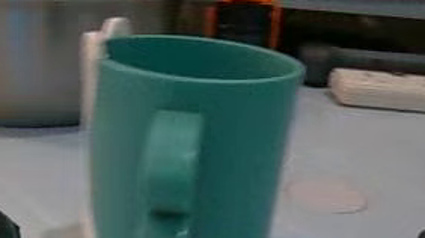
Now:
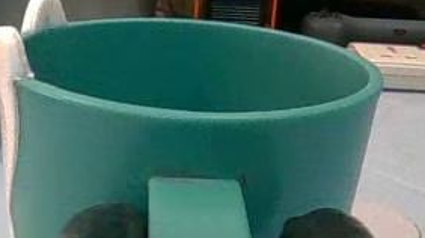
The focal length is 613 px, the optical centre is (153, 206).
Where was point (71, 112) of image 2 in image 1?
[133, 82]
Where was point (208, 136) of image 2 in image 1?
[206, 95]
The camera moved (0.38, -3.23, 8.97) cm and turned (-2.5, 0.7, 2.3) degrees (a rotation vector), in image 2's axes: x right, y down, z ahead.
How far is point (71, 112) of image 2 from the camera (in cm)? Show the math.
Same point in image 1: (133, 82)
Lens distortion: small
Without the rotation = (133, 82) rotated by (2.5, -0.7, -2.3) degrees = (120, 55)
Parallax in y = 55 − 112 = -57 px
Pixels from centre = 55 − 206 = -151 px
Depth = (focal length × move down − pixels from centre × move ahead) / parallax = (613 × (-3.23) − (-151) × 8.97) / (-57) = (-1979.99 − (-1354.47)) / (-57) = -625.52 / (-57) = 11.0 cm
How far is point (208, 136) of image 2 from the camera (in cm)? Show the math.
Same point in image 1: (206, 95)
Lens distortion: small
Without the rotation = (206, 95) rotated by (2.5, -0.7, -2.3) degrees = (194, 65)
Parallax in y = 65 − 136 = -71 px
Pixels from centre = 65 − 206 = -141 px
Depth = (focal length × move down − pixels from centre × move ahead) / parallax = (613 × (-3.23) − (-141) × 8.97) / (-71) = (-1979.99 − (-1264.77)) / (-71) = -715.22 / (-71) = 10.1 cm
